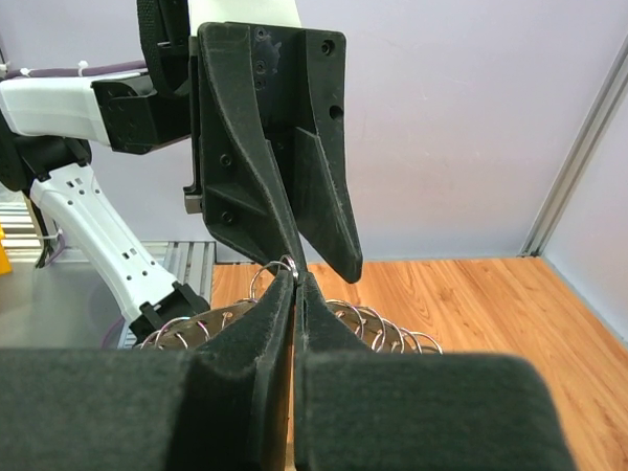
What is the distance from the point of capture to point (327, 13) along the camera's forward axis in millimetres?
612

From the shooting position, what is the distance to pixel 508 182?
84.4 centimetres

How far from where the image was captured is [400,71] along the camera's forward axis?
68.0 cm

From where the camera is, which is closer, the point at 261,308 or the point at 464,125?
the point at 261,308

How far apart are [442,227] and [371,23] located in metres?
0.451

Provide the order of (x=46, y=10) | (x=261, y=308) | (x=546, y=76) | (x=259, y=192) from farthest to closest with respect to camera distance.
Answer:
(x=546, y=76), (x=46, y=10), (x=259, y=192), (x=261, y=308)

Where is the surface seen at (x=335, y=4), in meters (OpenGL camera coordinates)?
(0.033, 0.350, -0.607)

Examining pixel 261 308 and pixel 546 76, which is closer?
pixel 261 308

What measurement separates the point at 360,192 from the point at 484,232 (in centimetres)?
32.0

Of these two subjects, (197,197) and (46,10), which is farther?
(46,10)

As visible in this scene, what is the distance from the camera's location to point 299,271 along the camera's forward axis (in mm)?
157

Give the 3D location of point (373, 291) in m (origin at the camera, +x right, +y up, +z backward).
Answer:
(0.110, -0.104, -0.760)

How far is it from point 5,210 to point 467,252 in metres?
1.002

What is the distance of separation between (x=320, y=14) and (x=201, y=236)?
46.2cm

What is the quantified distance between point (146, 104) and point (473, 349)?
24.03 inches

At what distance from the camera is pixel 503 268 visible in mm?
860

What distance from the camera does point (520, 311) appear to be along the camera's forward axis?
2.478ft

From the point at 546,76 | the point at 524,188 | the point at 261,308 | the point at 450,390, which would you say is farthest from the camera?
the point at 524,188

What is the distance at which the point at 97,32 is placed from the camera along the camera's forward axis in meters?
0.580

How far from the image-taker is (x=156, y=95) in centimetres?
28.4

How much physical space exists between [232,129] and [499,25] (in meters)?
0.665

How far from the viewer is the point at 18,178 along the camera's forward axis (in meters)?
0.445

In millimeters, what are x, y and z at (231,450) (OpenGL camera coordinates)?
(-10, -27, -51)
